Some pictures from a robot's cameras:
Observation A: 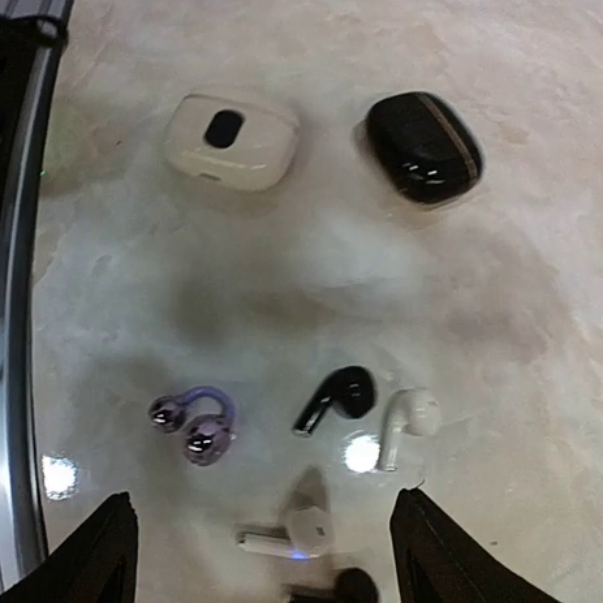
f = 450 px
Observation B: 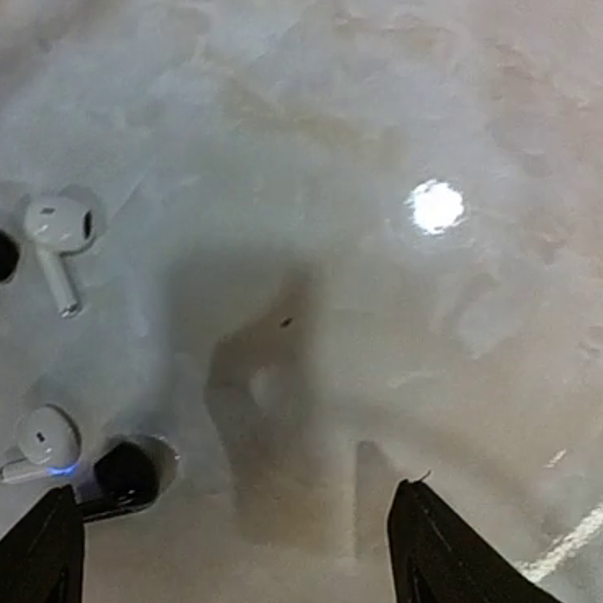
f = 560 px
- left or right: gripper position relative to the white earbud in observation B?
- right
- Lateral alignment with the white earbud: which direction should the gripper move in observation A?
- right
